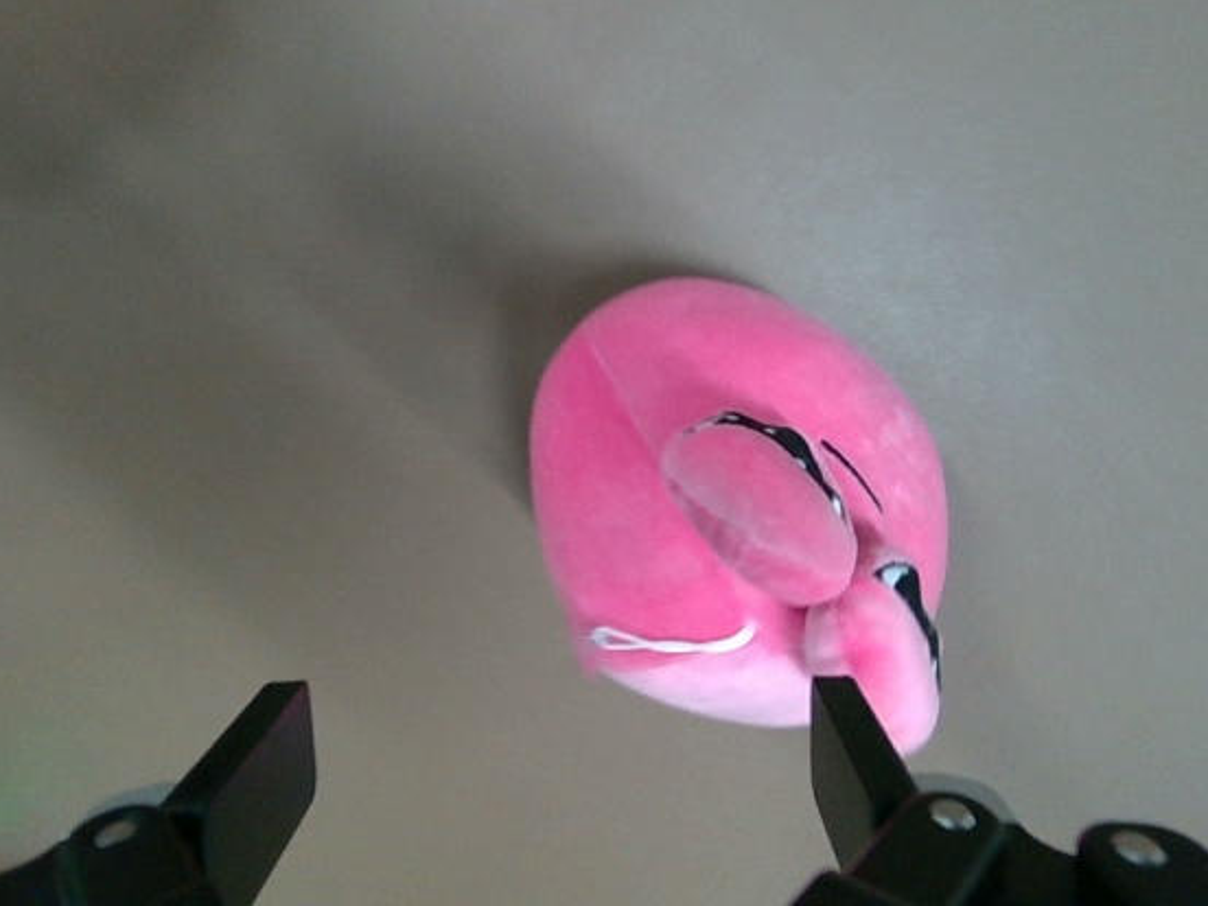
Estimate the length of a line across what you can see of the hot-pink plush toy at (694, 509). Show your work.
True span ≈ 15.0 cm
Edges: (534, 501), (945, 522)
Span in the image = √((945 - 534)² + (522 - 501)²) = 412 px
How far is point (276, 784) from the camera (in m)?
0.134
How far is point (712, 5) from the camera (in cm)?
36.7
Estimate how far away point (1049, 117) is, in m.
0.360
